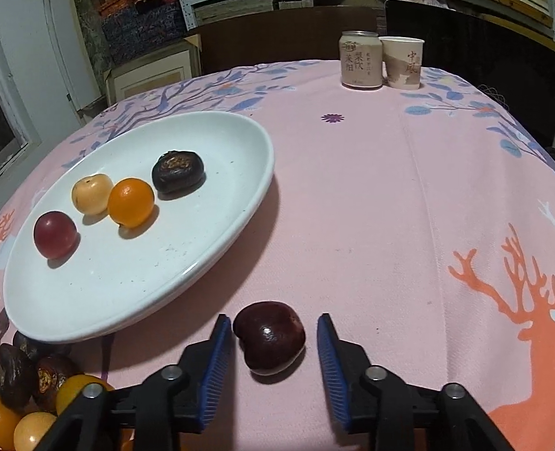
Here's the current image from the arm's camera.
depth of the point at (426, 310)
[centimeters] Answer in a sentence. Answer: The range from the camera to the point at (426, 310) is 11.6 cm.
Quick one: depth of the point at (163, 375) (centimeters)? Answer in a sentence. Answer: The z-distance from the camera to the point at (163, 375) is 6.9 cm.
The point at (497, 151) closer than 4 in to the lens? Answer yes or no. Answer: No.
